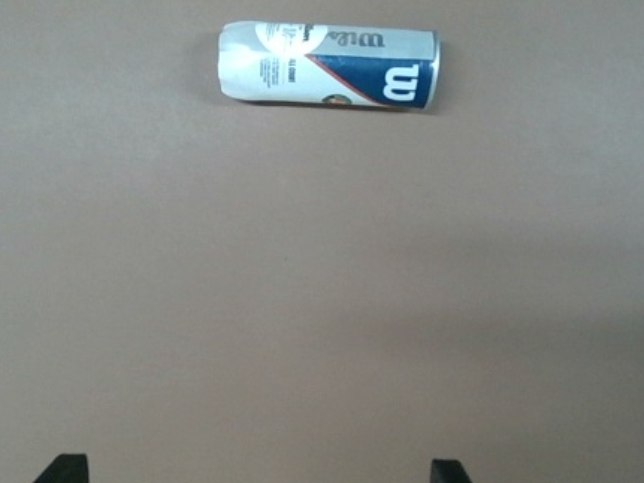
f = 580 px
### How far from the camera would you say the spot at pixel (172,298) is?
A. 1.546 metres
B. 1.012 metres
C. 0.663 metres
C.

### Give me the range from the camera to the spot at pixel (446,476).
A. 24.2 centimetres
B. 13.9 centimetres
B.

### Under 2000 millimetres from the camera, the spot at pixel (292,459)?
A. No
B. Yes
B.

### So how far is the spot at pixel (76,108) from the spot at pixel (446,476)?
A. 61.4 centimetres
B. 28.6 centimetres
A.

